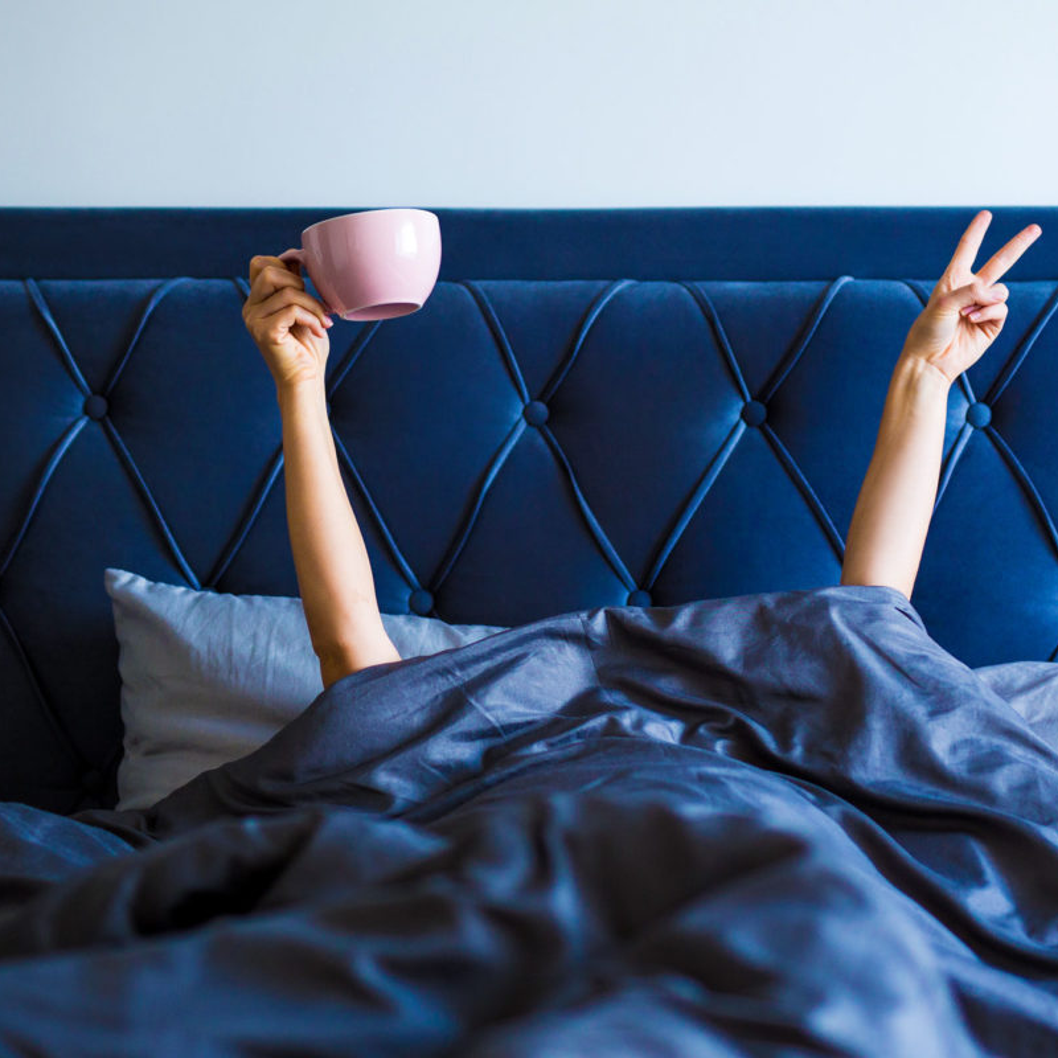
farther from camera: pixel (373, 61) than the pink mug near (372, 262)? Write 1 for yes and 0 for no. 1
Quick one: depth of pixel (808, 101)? It's about 185.9 cm away.
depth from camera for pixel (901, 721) Maybe 134.3 cm.
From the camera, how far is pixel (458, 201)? Maybe 188.9 cm.
